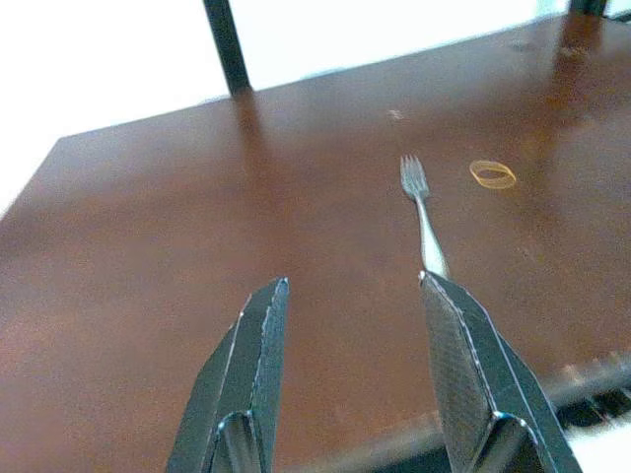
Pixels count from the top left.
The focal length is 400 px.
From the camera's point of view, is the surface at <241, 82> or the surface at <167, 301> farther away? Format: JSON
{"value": "surface at <241, 82>"}
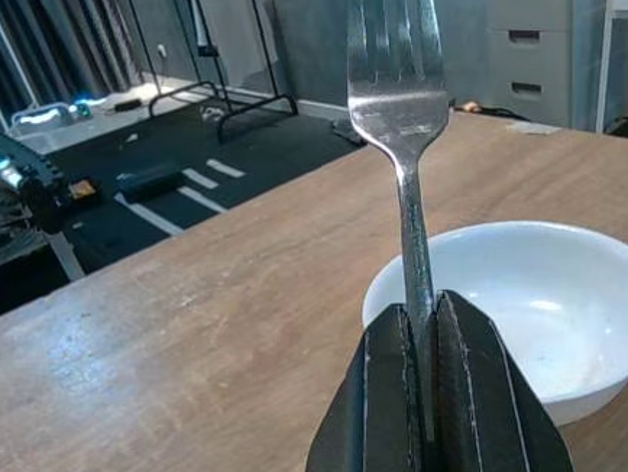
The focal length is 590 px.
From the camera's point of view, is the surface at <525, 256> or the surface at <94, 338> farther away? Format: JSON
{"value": "surface at <94, 338>"}
